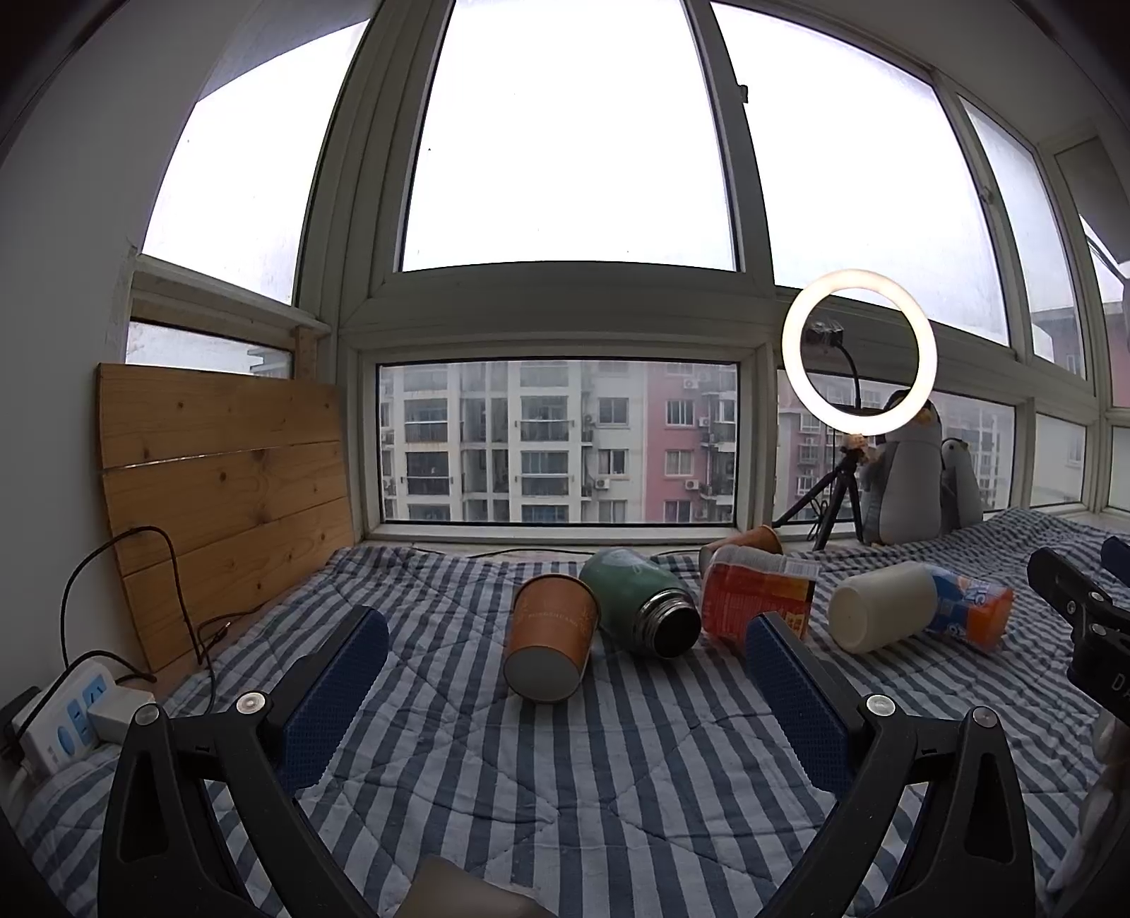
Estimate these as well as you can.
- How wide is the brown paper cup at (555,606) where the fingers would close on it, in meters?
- 0.057 m
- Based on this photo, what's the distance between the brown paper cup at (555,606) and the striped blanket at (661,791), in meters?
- 0.155 m
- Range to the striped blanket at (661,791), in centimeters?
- 18.8 cm
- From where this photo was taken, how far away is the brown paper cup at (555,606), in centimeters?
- 30.9 cm
